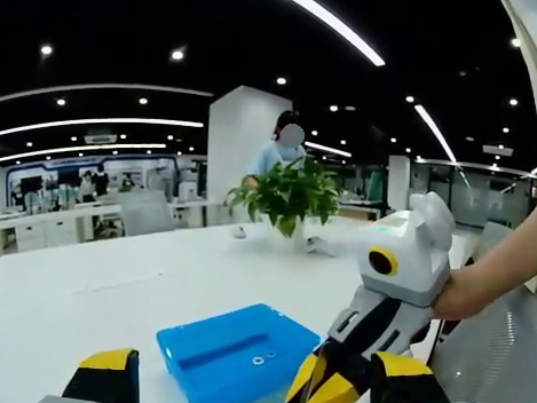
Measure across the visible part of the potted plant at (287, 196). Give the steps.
Actual size ≈ 33.3 cm
Edges: (248, 213), (333, 176)
Apparent size = sqrt((333 - 248)^2 + (213 - 176)^2) = 93 px
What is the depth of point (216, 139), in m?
3.64
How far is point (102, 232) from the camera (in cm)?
397.1
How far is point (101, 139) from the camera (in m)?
4.24
